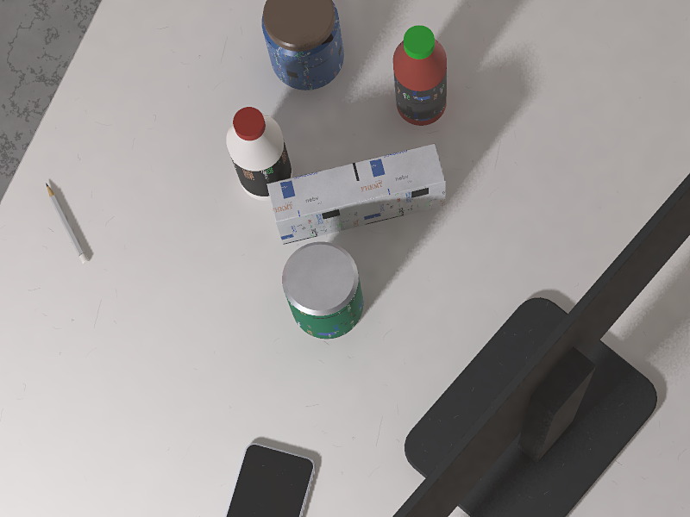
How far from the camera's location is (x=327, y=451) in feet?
5.42

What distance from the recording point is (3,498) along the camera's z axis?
1.66 metres

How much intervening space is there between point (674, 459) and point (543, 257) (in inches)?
9.56

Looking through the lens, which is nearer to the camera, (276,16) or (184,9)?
(276,16)

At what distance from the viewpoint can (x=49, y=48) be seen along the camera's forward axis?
2.59 metres

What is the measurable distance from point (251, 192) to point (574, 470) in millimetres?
435

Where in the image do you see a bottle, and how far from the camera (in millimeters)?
[257,152], 1603 millimeters

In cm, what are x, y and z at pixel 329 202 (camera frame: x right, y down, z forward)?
(-1.6, -5.5, 163.6)

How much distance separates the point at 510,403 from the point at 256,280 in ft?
1.56

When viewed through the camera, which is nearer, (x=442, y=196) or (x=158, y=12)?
(x=442, y=196)

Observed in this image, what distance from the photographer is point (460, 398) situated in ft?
5.41

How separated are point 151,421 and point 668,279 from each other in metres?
0.55

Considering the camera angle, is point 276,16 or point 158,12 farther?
point 158,12

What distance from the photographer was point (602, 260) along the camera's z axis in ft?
5.54

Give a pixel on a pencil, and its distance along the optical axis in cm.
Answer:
(67, 226), 172.4 cm

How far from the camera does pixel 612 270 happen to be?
50.20 inches

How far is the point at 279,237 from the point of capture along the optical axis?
1715mm

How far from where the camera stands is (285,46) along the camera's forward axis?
5.423 feet

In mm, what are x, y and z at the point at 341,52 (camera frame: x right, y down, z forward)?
(-4, -215, 1728)
